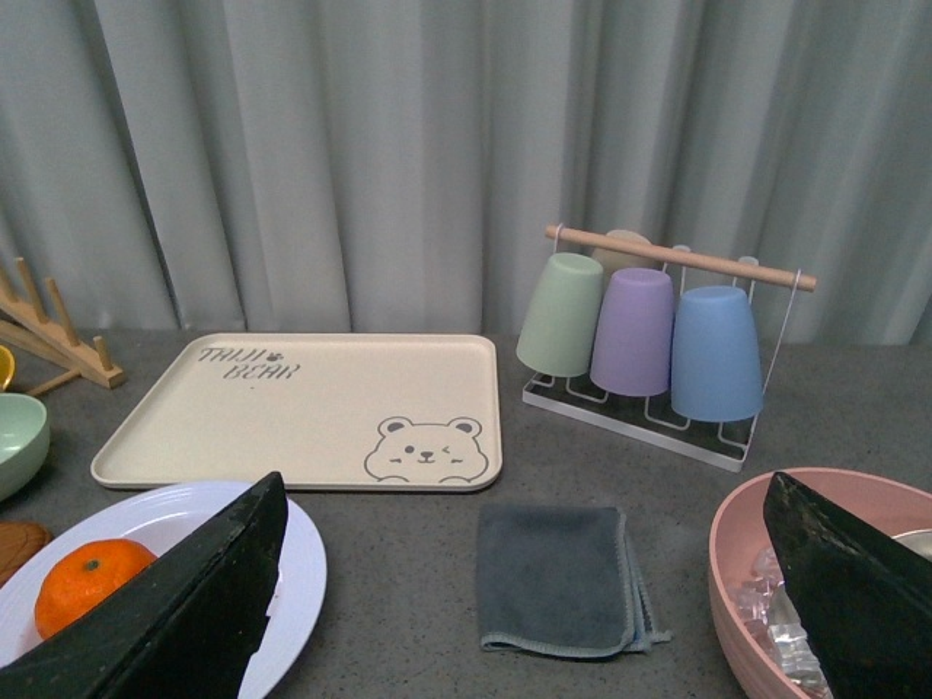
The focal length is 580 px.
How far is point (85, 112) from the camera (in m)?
0.642
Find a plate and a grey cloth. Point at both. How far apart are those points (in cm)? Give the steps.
Plate: at (156, 517), depth ≈ 45.3 cm
Grey cloth: at (561, 590), depth ≈ 42.3 cm
Offset across the image ≈ 31.6 cm
Depth offset = 45.3 − 42.3 = 3.0 cm
Straight-line distance = √(offset across the image² + depth offset²) = √(31.6² + 3.0²) = 31.7 cm
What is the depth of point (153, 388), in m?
0.645
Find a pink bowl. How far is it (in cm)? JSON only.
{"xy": [897, 508], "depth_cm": 39.1}
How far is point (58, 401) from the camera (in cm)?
64.7
